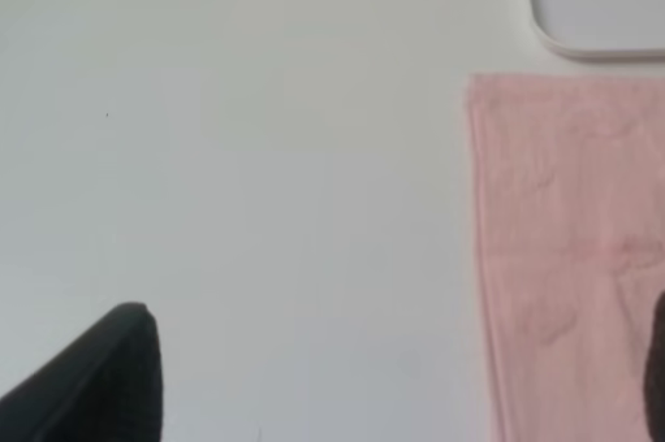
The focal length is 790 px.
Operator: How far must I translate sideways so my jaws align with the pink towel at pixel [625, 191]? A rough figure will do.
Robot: 0.14 m to the right
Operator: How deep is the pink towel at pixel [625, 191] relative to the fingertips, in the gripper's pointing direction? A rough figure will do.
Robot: approx. 0.29 m
